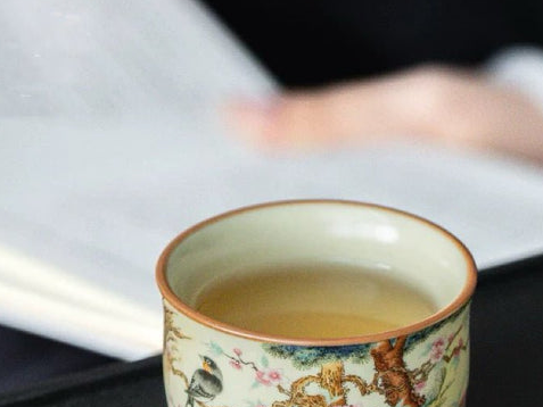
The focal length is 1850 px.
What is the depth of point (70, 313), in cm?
51.7
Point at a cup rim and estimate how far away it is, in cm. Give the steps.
Position in the image: (314, 341)
Endpoints: (155, 275), (476, 280)
Span in the image = sqrt((476 - 155)^2 + (280 - 275)^2) = 321 px
True span ≈ 7.2 cm
Depth = focal length * true span / span in the image = 1850 * 7.2 / 321 = 41.5 cm
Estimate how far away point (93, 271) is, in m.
0.543
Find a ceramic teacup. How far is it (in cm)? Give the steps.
Position in the image: (315, 378)
Endpoints: (165, 352), (468, 346)
Span in the image = sqrt((468 - 165)^2 + (352 - 346)^2) = 303 px
True span ≈ 6.8 cm
Depth = focal length * true span / span in the image = 1850 * 6.8 / 303 = 41.5 cm
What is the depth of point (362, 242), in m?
0.455
